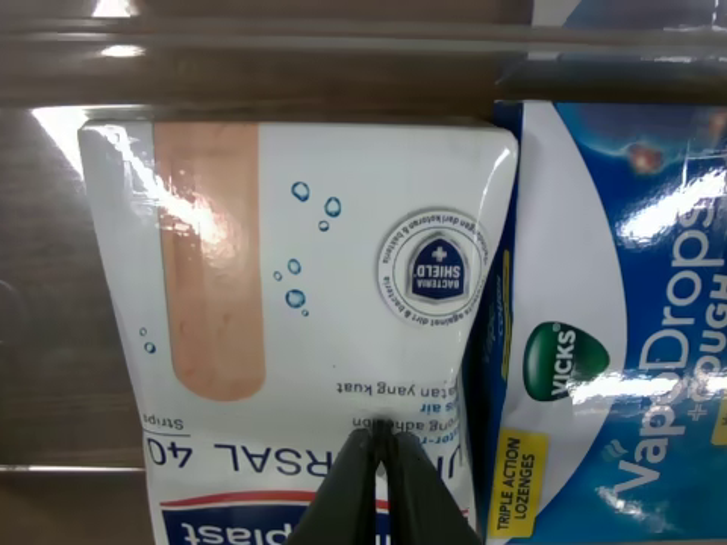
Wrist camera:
the white plaster box at (305, 273) depth from viewpoint: 9 centimeters
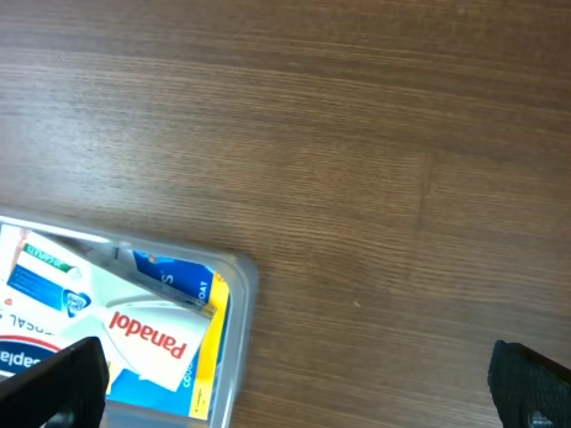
the Panadol box at (139, 334) depth from viewpoint: 24 centimeters
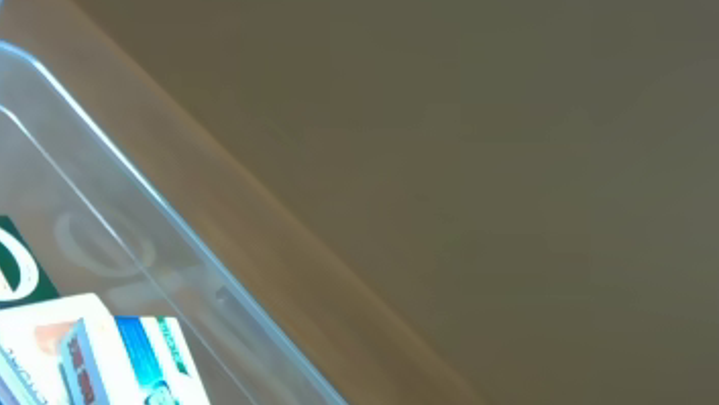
the container at (212, 296) depth from viewpoint: 31 centimeters
